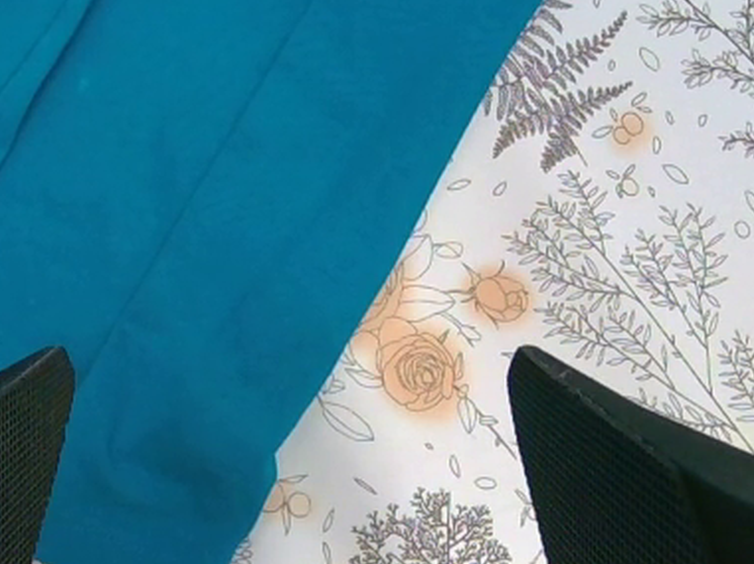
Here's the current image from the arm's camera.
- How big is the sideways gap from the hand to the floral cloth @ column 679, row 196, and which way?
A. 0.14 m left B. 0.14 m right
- B
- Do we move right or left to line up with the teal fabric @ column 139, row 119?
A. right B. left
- B
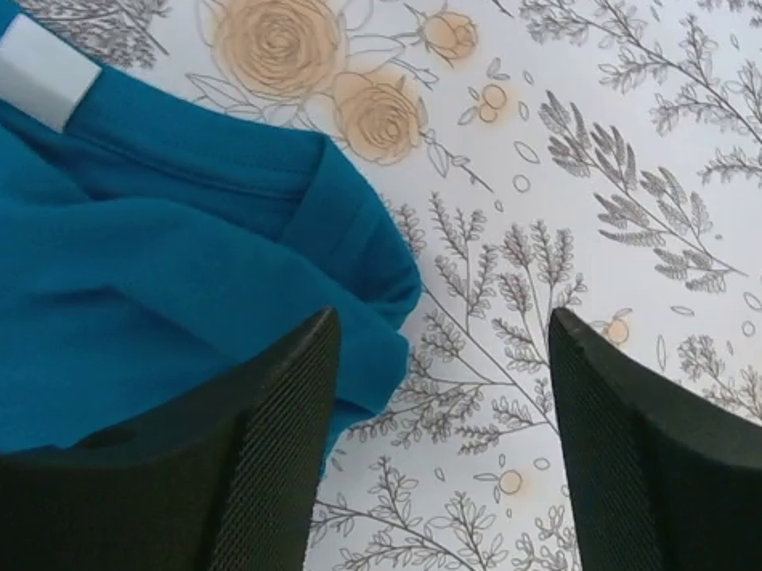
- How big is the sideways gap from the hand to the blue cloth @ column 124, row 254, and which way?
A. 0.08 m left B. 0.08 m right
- A
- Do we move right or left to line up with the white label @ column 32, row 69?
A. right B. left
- B
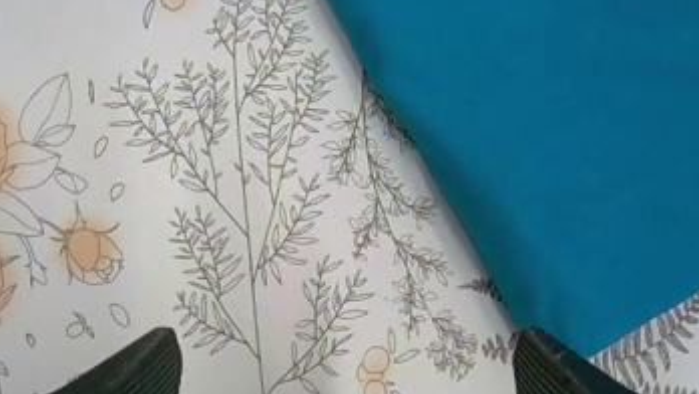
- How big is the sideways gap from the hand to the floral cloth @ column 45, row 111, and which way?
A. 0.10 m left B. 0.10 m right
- A
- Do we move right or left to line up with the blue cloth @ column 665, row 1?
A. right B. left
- A
